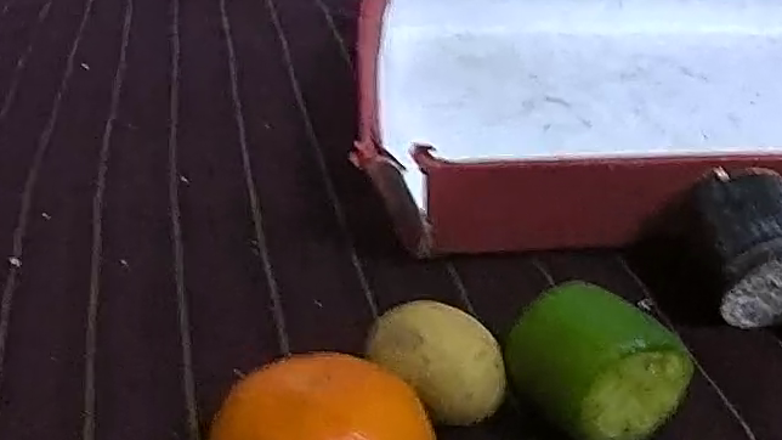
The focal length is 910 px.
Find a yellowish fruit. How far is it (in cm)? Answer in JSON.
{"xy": [436, 349], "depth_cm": 18.7}
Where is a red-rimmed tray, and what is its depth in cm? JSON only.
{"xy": [538, 96], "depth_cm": 34.2}
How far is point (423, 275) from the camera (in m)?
0.245
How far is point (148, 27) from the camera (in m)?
0.402
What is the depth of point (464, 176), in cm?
22.7
